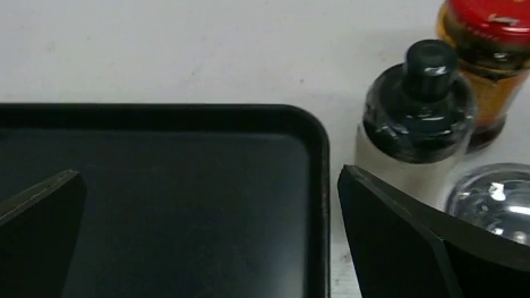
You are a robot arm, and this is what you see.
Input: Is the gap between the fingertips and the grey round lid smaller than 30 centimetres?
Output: Yep
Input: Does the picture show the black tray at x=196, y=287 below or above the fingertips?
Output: Below
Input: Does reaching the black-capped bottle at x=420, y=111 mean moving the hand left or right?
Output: Right
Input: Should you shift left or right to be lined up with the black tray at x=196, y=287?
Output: Left
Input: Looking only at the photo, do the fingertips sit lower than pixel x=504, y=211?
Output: Nope
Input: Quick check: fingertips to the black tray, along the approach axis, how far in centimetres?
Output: 3 centimetres
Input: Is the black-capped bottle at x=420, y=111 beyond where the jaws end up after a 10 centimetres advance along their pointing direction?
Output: Nope
